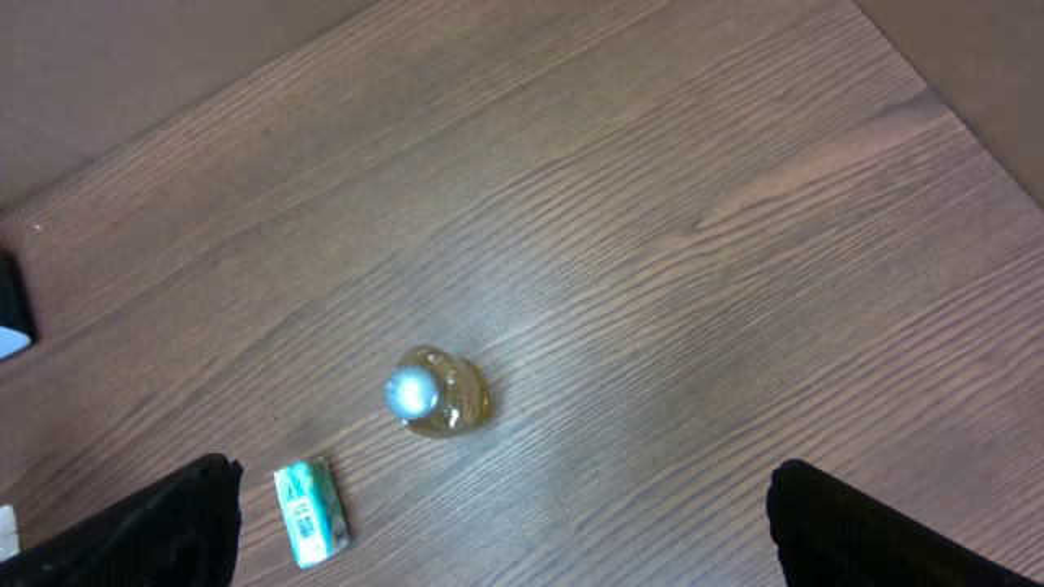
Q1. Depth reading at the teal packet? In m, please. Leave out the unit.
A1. 0.404

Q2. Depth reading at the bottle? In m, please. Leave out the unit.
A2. 0.368

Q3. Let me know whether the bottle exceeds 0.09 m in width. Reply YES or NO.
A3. NO.

